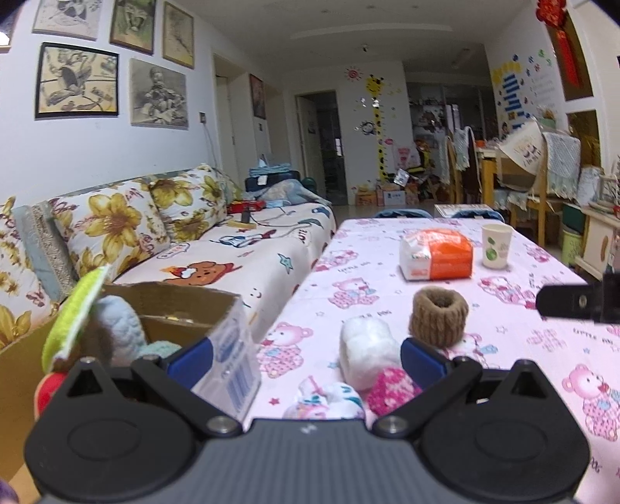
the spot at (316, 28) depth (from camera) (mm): 2107
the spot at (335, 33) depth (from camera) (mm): 2177
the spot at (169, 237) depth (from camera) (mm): 1189
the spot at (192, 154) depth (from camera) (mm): 1690
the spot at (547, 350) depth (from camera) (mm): 230
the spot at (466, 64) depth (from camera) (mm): 2663
